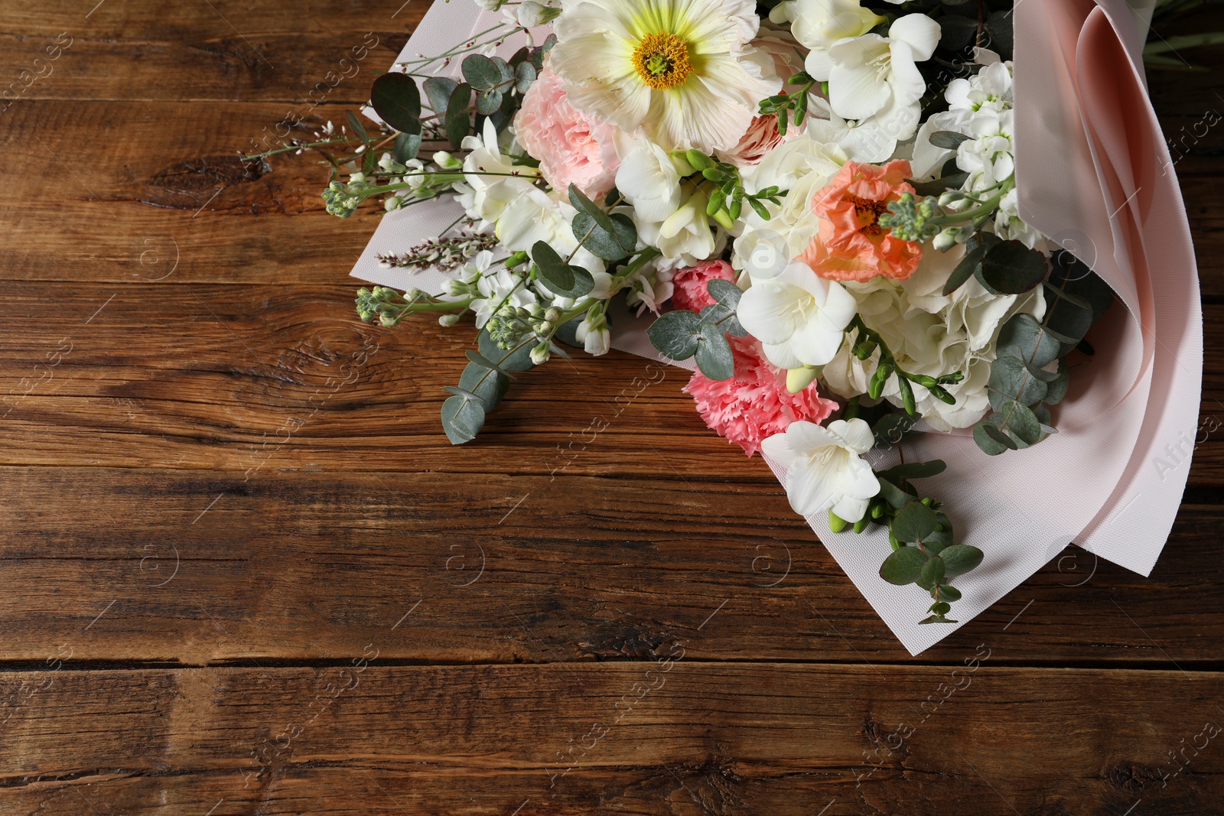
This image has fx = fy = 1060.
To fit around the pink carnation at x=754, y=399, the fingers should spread 6.9 centimeters.
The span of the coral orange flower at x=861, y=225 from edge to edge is 4.4 centimeters.
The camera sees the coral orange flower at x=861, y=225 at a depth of 39.8 centimeters.
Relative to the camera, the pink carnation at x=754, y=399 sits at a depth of 48.7 centimeters.
